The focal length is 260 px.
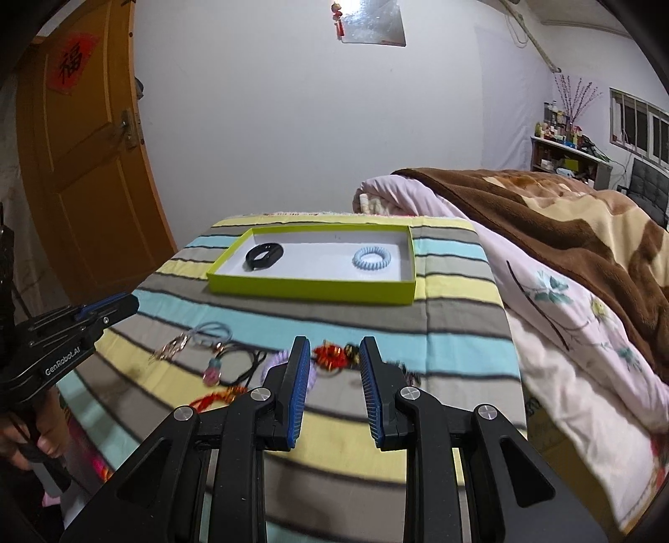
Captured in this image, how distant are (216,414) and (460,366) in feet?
0.700

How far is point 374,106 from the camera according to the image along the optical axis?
1.181 m

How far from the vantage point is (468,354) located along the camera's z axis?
0.717ft

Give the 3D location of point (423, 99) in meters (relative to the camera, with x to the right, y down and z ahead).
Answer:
(0.541, -1.088, 1.196)

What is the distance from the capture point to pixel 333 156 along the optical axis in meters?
1.309

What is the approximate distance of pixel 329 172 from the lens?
53.30 inches

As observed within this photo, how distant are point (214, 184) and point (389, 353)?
1.353 meters

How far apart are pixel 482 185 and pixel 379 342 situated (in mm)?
641

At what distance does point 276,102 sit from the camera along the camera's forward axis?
1.064m

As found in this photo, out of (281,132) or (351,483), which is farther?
(281,132)

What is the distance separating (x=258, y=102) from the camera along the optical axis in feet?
3.412

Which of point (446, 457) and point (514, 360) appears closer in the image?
point (446, 457)

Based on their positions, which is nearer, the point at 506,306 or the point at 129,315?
the point at 129,315

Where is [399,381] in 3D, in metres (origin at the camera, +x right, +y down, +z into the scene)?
(0.024, 0.037, 0.087)

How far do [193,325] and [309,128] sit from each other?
1242 mm

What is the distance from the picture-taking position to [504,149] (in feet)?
4.859

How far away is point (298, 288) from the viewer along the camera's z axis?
1.002 ft
